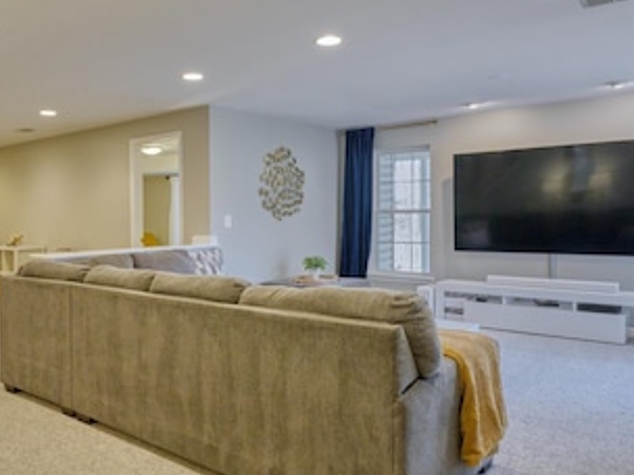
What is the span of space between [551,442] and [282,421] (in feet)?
5.29

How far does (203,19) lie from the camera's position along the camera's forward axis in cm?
310

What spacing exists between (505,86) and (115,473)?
442cm

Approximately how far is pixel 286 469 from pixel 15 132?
6301 millimetres

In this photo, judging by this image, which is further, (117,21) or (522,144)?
(522,144)

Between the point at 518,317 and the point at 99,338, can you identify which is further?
the point at 518,317

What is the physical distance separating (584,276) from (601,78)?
2.05 meters

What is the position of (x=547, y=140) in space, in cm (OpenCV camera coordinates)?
(234, -102, 614)

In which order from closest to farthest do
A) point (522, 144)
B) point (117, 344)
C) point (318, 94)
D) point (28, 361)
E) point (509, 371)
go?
point (117, 344) < point (28, 361) < point (509, 371) < point (318, 94) < point (522, 144)

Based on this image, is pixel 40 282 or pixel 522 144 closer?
pixel 40 282

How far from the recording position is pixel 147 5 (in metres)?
2.83

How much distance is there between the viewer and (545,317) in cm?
561

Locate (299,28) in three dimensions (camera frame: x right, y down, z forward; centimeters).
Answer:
(-13, -126, 334)

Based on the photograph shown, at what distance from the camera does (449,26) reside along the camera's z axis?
3424mm

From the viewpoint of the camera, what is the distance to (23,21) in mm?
2974

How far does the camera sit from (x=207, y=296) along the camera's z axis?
101 inches

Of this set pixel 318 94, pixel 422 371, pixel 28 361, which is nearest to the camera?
pixel 422 371

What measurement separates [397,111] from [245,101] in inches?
69.7

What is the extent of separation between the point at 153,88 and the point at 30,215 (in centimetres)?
413

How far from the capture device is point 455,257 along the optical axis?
6.76m

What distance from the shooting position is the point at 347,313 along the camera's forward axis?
218 centimetres

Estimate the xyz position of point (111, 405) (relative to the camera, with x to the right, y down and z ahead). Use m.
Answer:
(-1.11, 0.89, 2.93)

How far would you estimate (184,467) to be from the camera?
2.63m
